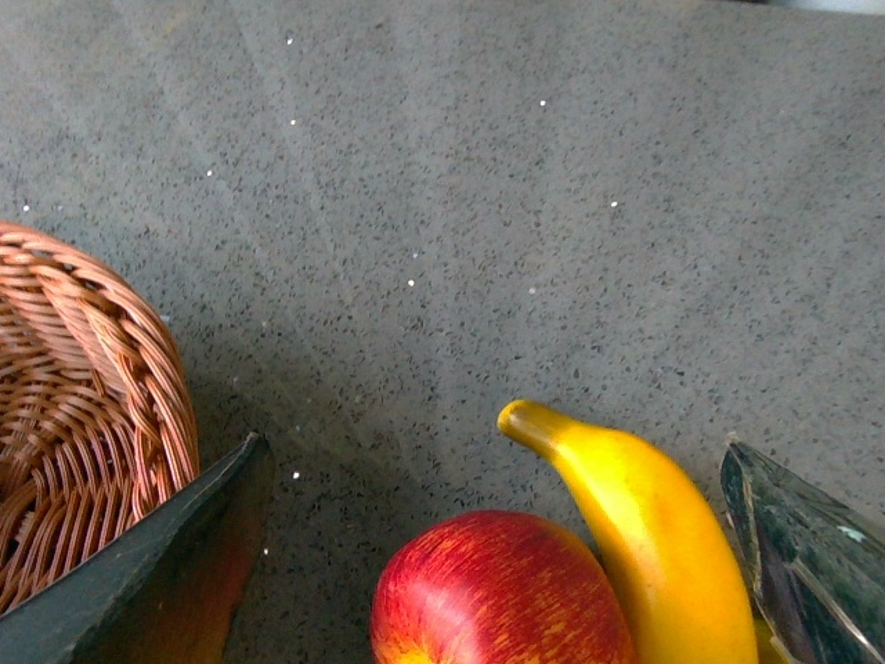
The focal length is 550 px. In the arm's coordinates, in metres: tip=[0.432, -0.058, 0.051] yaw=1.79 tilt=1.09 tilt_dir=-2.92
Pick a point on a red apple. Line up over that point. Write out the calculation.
Red apple: pixel (492, 587)
Where the gripper would land: (468, 532)
Gap right in the picture ≈ 0.006 m
Gap up in the picture ≈ -0.015 m
Picture right, in the arm's axes = (cos(yaw), sin(yaw)) = (cos(1.79), sin(1.79)) = (-0.217, 0.976)
Picture up, in the arm's axes = (-sin(yaw), cos(yaw)) = (-0.976, -0.217)
Move = gap right × picture right + gap up × picture up = 0.006 × (-0.217, 0.976) + (-0.015) × (-0.976, -0.217) = (0.013, 0.009) m
Goal = tip + move = (0.432, -0.058) + (0.013, 0.009) = (0.445, -0.049) m
Length of the move = √(0.013² + 0.009²) = 0.016 m
Lined up already (within 0.02 m)? 0.016 < 0.02, so yes
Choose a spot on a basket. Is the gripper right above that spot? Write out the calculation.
Basket: pixel (97, 411)
Where the gripper would land: (468, 532)
Gap right in the picture ≈ -0.148 m
Gap up in the picture ≈ 0.058 m
Picture right, in the arm's axes = (cos(yaw), sin(yaw)) = (cos(1.79), sin(1.79)) = (-0.217, 0.976)
Picture up, in the arm's axes = (-sin(yaw), cos(yaw)) = (-0.976, -0.217)
Move = gap right × picture right + gap up × picture up = -0.148 × (-0.217, 0.976) + 0.058 × (-0.976, -0.217) = (-0.024, -0.157) m
Goal = tip + move = (0.432, -0.058) + (-0.024, -0.157) = (0.408, -0.215) m
Length of the move = √((-0.024)² + (-0.157)²) = 0.159 m
Lined up (within 0.02 m)? 0.159 ≥ 0.02, so no
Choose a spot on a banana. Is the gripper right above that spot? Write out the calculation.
Banana: pixel (668, 559)
Where the gripper would land: (468, 532)
Gap right in the picture ≈ 0.065 m
Gap up in the picture ≈ -0.001 m
Picture right, in the arm's axes = (cos(yaw), sin(yaw)) = (cos(1.79), sin(1.79)) = (-0.217, 0.976)
Picture up, in the arm's axes = (-sin(yaw), cos(yaw)) = (-0.976, -0.217)
Move = gap right × picture right + gap up × picture up = 0.065 × (-0.217, 0.976) + (-0.001) × (-0.976, -0.217) = (-0.013, 0.064) m
Goal = tip + move = (0.432, -0.058) + (-0.013, 0.064) = (0.419, 0.006) m
Length of the move = √((-0.013)² + 0.064²) = 0.065 m
Lined up (within 0.02 m)? 0.065 ≥ 0.02, so no
